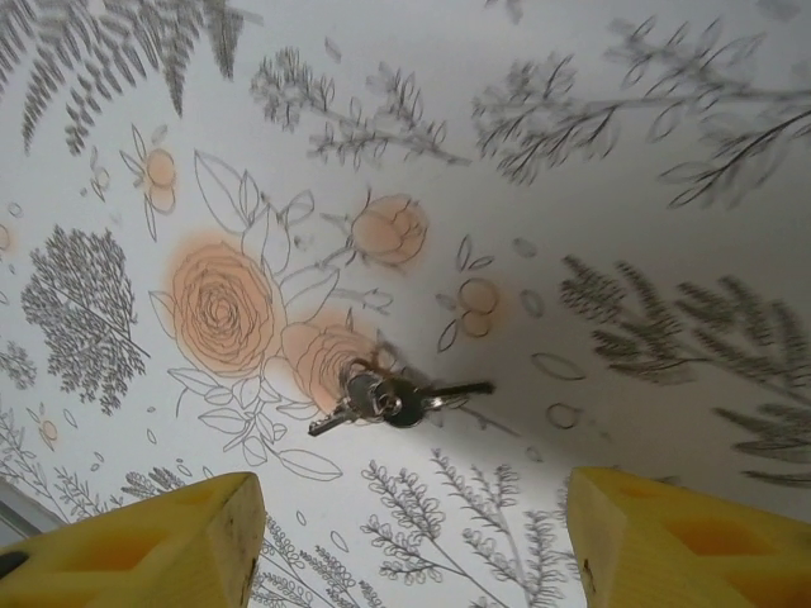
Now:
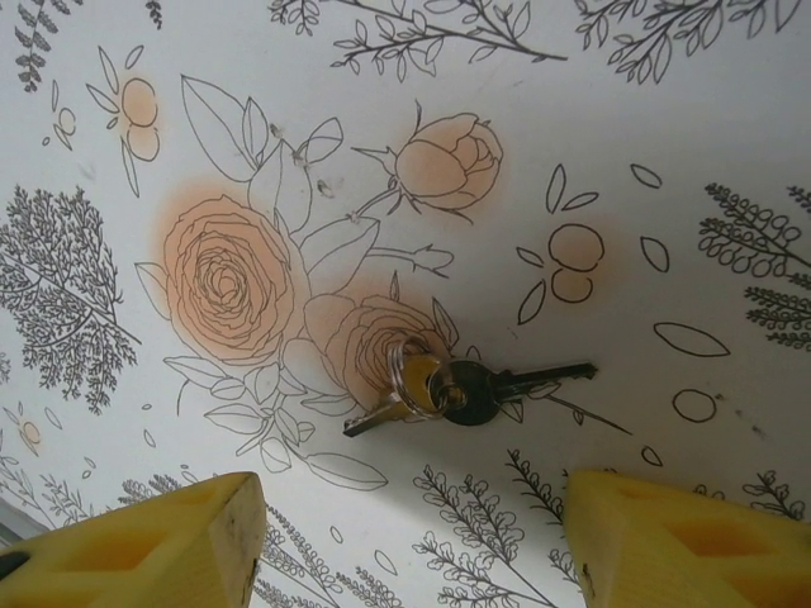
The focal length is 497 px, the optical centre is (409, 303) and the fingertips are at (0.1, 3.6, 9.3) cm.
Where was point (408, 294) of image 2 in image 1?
[359, 325]
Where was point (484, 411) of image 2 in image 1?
[413, 417]
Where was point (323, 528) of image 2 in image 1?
[291, 513]
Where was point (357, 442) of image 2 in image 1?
[319, 441]
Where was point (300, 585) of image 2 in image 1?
[271, 563]
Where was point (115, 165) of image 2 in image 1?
[138, 214]
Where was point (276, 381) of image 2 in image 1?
[258, 391]
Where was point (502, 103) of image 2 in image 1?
[427, 189]
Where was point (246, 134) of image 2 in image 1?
[242, 199]
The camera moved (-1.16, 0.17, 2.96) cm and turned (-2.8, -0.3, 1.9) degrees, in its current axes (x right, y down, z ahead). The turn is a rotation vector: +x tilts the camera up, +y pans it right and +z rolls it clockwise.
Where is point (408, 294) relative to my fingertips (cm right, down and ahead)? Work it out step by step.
Match in image 1: (359, 325)
Lens distortion: small
Corrected for the turn = (359, 325) rotated by (2.8, 0.3, -1.9) degrees = (362, 302)
Disparity in x = 362 - 408 = -46 px
Pixels from centre = 362 - 409 = -47 px
Depth = (focal length * move right - pixels from centre * move ahead) / disparity = (497 * (-1.16) - (-47) * 2.96) / (-46) = (-576.52 - (-139.12)) / (-46) = -437.4 / (-46) = 9.5 cm
Right of the camera = (x - centre x) * depth / focal length = (408 - 409) * 9.5 / 497 = 0.0 cm
Down from the camera = (y - centre y) * depth / focal length = (294 - 303) * 9.5 / 497 = -0.2 cm
From the fingertips = (right, down, depth) - fingertips = (0.0, -0.2, 9.5) - (0.1, 3.6, 9.3) = (-0.1, -3.8, 0.2) cm
Would the fingertips close on that exact spot? no
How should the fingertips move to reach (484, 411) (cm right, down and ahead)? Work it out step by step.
Match in image 1: (413, 417)
Lens distortion: small
Corrected for the turn = (413, 417) rotated by (2.8, 0.3, -1.9) degrees = (419, 391)
Disparity in x = 419 - 484 = -65 px
Pixels from centre = 419 - 409 = 10 px
Depth = (focal length * move right - pixels from centre * move ahead) / disparity = (497 * (-1.16) - 10 * 2.96) / (-65) = (-576.52 - 29.6) / (-65) = -606.12 / (-65) = 9.3 cm
Right of the camera = (x - centre x) * depth / focal length = (484 - 409) * 9.3 / 497 = 1.4 cm
Down from the camera = (y - centre y) * depth / focal length = (411 - 303) * 9.3 / 497 = 2.0 cm
From the fingertips = (right, down, depth) - fingertips = (1.4, 2.0, 9.3) - (0.1, 3.6, 9.3) = (1.3, -1.6, 0.0) cm
Would the fingertips close on that exact spot? maybe
